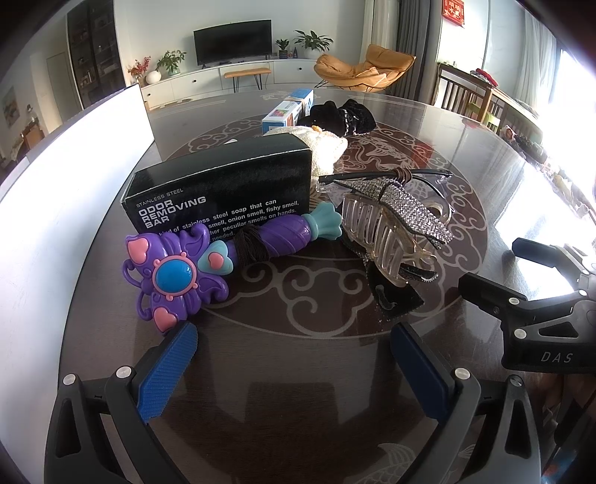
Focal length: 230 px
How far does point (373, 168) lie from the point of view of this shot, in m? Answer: ~0.216 m.
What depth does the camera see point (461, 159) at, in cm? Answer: ~25.9 cm.
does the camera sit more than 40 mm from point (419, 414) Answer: Yes.
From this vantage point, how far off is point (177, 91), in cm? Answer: ~197.7 cm.
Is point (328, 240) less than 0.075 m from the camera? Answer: No.
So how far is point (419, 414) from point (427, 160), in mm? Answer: ~280 mm.
